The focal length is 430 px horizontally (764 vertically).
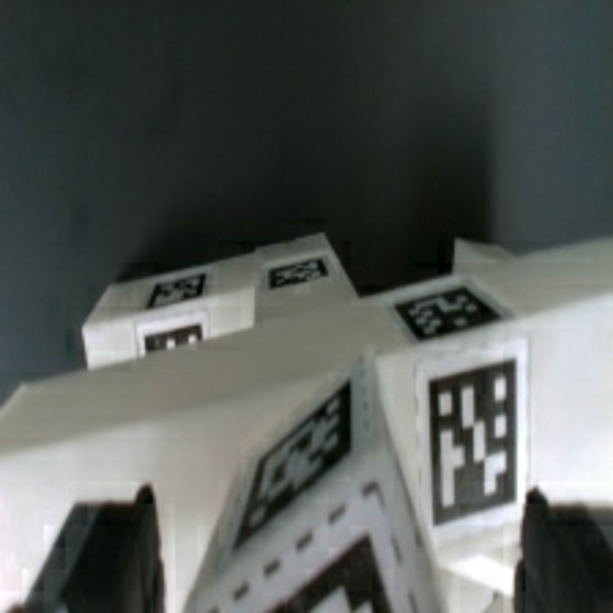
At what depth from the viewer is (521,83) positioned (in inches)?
7.46

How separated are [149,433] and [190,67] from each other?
10.5 centimetres

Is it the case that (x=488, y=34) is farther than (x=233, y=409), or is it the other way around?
(x=488, y=34)

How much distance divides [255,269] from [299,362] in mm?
73

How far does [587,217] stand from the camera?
0.202m

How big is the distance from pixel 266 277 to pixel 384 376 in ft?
0.233

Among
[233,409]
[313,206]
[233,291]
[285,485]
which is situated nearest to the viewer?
[285,485]

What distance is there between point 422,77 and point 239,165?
80 millimetres

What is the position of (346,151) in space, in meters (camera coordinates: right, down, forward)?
(0.015, -0.036, 0.183)

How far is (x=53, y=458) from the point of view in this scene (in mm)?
91

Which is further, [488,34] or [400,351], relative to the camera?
[488,34]

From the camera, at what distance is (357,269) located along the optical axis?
7.52 inches

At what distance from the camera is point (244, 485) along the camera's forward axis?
8.0 cm

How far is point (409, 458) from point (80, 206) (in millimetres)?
142

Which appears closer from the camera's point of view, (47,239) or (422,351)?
(422,351)

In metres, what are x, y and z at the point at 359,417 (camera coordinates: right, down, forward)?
(0.008, 0.010, 0.068)

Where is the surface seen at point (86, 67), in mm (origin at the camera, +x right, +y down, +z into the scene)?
(-86, -51, 166)

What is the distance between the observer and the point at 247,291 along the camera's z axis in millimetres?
157

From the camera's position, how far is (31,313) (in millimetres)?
175

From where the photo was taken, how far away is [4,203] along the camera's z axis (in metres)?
0.169

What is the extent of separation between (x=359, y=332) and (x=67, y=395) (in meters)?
0.071

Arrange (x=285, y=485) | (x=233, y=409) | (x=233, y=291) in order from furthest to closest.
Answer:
(x=233, y=291), (x=233, y=409), (x=285, y=485)

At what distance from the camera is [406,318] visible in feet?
0.350
